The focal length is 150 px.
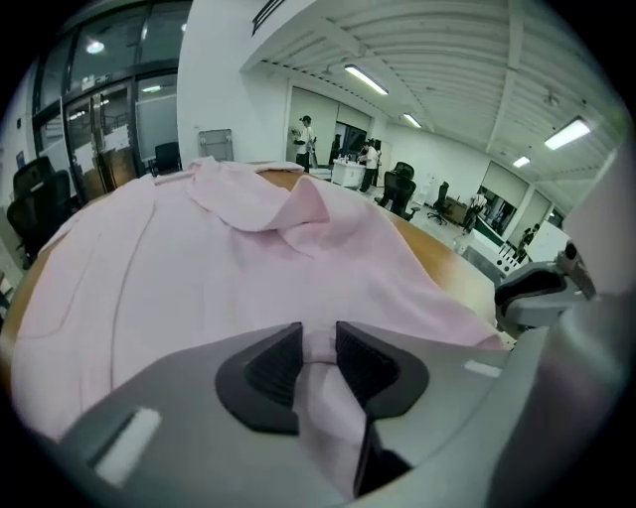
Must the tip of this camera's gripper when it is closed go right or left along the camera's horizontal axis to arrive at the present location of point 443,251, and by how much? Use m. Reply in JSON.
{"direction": "right", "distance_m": 0.241}

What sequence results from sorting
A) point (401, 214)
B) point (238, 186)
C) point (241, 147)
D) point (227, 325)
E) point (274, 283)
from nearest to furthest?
point (227, 325), point (274, 283), point (238, 186), point (401, 214), point (241, 147)

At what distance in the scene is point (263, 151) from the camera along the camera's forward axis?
3018 mm

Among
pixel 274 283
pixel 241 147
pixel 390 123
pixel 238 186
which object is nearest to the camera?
pixel 274 283

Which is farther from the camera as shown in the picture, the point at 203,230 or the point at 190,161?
the point at 190,161

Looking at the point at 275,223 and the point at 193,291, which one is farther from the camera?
the point at 275,223

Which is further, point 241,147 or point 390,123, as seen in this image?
point 390,123

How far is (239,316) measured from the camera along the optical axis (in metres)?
0.104

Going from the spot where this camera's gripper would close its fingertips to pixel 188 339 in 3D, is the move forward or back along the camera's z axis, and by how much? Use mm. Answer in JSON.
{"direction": "back", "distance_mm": 31}

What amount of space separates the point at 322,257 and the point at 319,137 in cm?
490.8

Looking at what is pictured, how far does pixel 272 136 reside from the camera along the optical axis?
292.5 centimetres

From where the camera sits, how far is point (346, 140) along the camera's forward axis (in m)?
4.345

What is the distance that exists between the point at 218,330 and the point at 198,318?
0.021 meters

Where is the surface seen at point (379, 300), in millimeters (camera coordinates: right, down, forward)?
(62, 49, 139)

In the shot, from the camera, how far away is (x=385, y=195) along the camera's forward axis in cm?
213.0

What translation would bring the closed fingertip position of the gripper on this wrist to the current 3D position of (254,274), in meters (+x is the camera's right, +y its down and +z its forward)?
(-0.067, -0.031, 0.028)

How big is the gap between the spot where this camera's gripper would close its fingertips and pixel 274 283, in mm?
57

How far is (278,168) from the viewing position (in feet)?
1.700

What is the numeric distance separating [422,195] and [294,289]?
6.323 metres

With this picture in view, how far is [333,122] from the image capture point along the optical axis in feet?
12.117

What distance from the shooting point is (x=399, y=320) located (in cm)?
12.9

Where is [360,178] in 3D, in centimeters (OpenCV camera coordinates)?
(134.1, -222.7, 420.6)

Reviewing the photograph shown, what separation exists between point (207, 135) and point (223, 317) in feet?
11.909

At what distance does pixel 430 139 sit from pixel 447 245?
13.193 feet

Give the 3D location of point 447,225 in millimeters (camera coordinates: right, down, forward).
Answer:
(4031, -781, 3704)

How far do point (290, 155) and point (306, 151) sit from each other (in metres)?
0.571

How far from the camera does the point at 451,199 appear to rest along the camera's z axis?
12.040 ft
